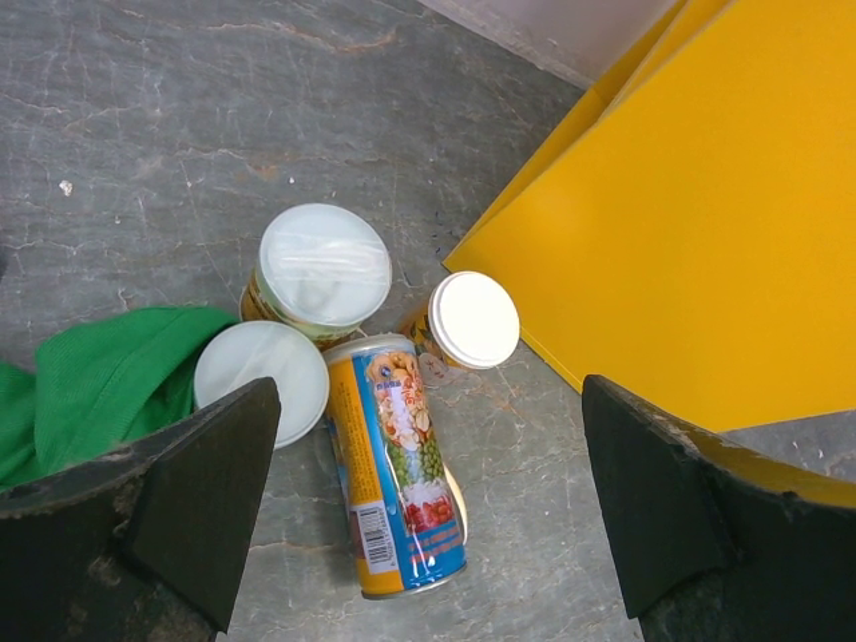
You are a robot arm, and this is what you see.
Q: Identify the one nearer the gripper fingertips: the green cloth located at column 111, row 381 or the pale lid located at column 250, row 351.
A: pale lid
